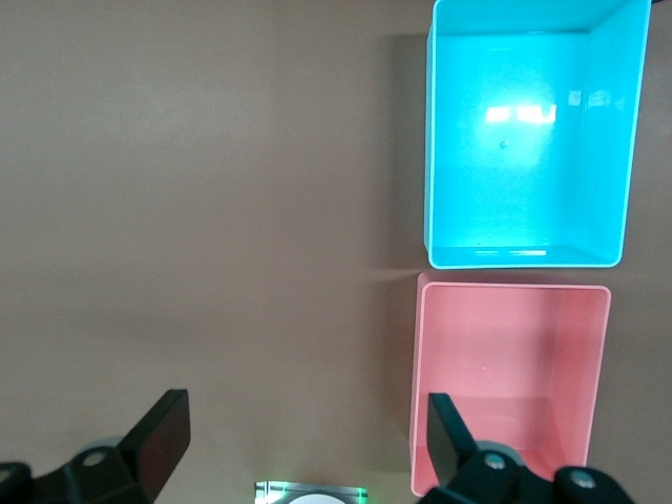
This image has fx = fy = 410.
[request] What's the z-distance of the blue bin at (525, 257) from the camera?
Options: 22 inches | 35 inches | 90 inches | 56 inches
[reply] 22 inches
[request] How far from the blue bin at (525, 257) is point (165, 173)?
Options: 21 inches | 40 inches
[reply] 21 inches
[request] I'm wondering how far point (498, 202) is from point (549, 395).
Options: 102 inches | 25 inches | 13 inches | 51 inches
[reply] 13 inches
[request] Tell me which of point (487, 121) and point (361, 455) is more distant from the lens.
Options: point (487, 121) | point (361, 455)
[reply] point (361, 455)
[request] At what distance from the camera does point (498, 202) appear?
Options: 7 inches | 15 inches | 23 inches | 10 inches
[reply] 23 inches
